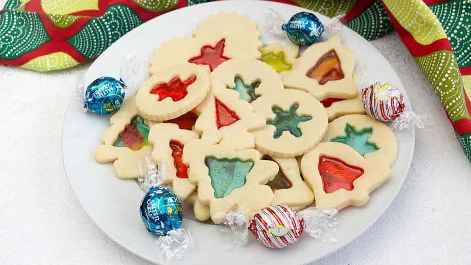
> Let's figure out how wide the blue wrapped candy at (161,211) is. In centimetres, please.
2.7 centimetres
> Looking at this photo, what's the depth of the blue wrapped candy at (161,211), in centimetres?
46.4 centimetres
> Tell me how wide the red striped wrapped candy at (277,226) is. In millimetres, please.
29 millimetres
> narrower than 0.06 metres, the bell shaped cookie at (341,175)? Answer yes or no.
yes
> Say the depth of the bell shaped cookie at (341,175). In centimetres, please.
49.3 centimetres
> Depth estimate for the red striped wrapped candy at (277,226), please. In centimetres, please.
45.2 centimetres
